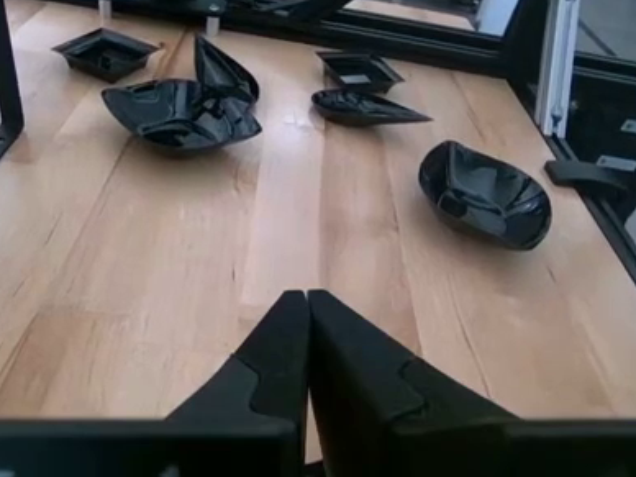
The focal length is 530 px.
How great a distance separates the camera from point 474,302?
310 mm

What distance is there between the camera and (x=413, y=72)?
542 mm

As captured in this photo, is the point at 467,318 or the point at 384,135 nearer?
the point at 467,318

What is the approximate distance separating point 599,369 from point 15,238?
0.314m

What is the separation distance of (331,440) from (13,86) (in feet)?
1.085

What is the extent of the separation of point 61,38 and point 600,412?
1.587 ft

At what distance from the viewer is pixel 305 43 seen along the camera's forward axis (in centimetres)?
54.4

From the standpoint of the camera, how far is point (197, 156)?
1.168ft

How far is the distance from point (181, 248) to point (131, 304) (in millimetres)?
47

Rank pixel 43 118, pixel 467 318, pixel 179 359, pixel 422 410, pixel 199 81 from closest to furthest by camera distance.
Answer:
pixel 422 410
pixel 179 359
pixel 467 318
pixel 43 118
pixel 199 81

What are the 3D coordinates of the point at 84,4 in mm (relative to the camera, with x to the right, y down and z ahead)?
(-237, -239, 510)

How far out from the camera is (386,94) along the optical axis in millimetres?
492

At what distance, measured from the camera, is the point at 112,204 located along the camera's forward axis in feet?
0.993

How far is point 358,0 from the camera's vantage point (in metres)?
0.647

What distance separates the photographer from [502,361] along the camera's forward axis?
0.921 ft

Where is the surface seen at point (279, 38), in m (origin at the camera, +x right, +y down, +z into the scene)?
(-0.040, -0.206, 0.540)

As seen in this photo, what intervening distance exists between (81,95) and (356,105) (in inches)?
8.49

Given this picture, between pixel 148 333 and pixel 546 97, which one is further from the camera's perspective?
pixel 546 97

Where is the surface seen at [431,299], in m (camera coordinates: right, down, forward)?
(0.062, 0.033, 0.303)

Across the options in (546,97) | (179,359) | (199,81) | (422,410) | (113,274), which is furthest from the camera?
(546,97)

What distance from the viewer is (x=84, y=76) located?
407 mm

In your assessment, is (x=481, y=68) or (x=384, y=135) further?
(x=481, y=68)

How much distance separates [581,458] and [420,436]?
0.073 ft
